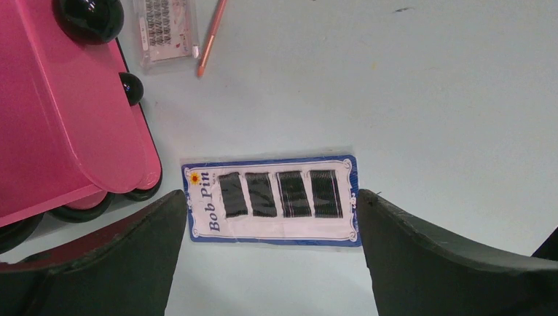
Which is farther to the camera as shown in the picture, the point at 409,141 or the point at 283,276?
the point at 283,276

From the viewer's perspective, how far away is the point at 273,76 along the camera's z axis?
267mm

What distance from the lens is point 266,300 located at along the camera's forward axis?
300 mm

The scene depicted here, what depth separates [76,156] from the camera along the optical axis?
0.454 ft

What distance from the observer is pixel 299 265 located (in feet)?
0.930

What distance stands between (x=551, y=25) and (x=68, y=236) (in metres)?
0.502

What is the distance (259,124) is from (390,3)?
0.454 ft

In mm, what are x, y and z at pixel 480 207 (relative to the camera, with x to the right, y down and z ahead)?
(148, 37, 231)

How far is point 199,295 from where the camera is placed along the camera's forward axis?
32.5 centimetres

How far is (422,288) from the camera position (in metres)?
0.084

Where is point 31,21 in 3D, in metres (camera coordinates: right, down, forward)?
(-0.108, -0.060, 0.134)

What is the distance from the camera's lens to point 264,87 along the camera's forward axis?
271 mm

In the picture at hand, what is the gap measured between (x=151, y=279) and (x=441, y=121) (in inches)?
8.54

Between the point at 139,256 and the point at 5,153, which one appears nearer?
the point at 139,256

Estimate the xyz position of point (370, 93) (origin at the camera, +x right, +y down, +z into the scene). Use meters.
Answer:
(0.071, -0.050, 0.244)

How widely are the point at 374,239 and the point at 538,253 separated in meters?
0.182

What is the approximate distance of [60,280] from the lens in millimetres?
61

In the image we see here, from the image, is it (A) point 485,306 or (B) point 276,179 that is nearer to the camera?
(A) point 485,306

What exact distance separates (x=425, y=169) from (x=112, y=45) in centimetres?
30.4

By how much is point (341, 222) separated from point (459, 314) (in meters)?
0.198

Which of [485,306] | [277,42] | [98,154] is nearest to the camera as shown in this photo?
[485,306]

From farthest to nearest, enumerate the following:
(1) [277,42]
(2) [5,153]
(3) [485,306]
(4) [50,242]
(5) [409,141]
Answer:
(4) [50,242] → (1) [277,42] → (5) [409,141] → (2) [5,153] → (3) [485,306]

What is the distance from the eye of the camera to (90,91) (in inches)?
6.06
